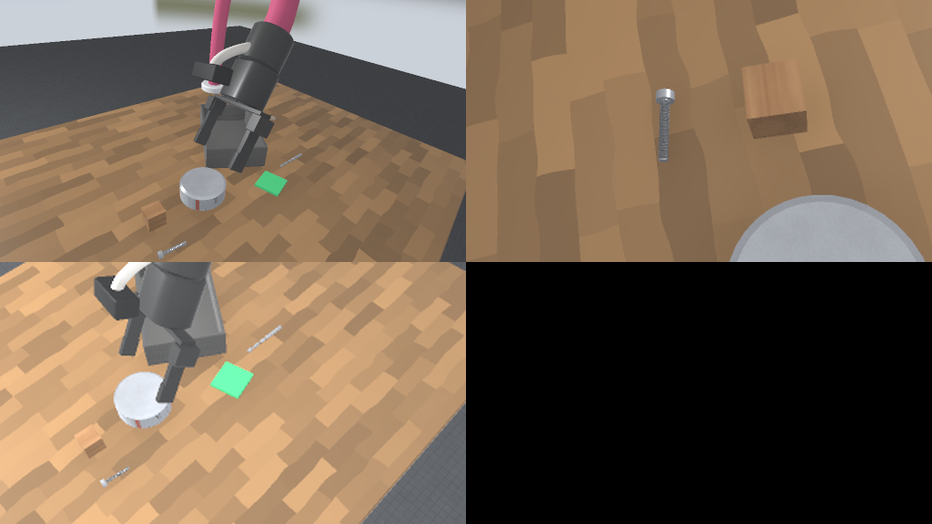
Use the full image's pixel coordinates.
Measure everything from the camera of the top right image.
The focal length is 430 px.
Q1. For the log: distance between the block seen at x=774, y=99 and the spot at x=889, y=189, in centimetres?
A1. 7.4 cm.

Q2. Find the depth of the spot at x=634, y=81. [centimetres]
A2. 27.3 cm.

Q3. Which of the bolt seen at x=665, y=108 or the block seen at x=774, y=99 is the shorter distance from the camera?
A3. The block.

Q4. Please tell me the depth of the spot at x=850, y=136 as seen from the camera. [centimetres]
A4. 22.8 cm.

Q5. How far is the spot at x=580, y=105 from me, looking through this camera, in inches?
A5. 10.9 in.

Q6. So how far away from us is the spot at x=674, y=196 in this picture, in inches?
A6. 9.4 in.

